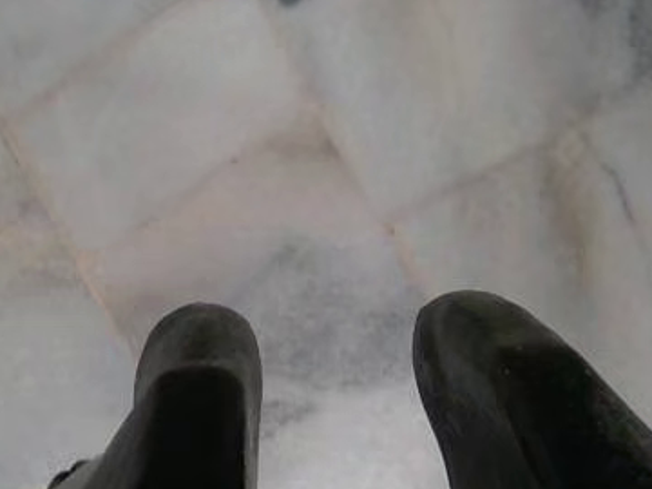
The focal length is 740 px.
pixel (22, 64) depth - 0.64 m
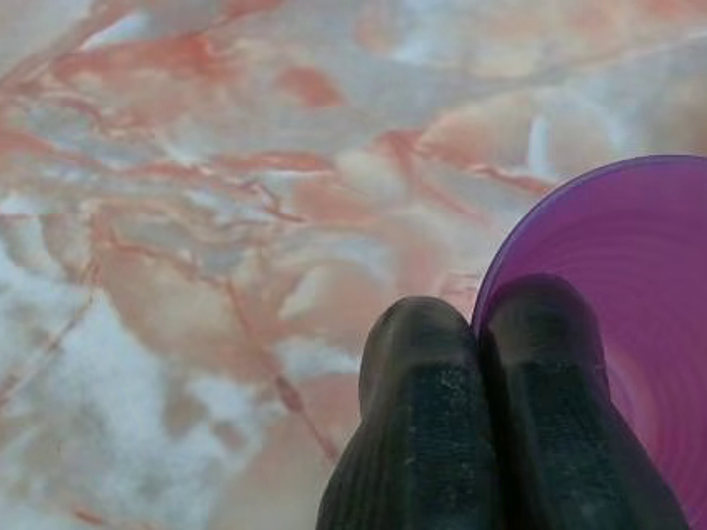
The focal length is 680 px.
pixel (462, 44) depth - 0.29 m
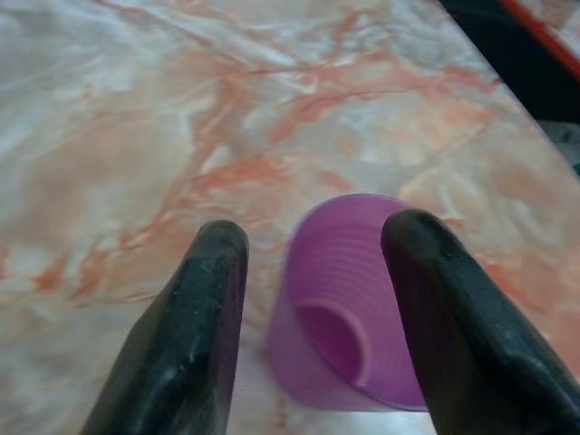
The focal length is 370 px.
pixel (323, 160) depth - 0.28 m
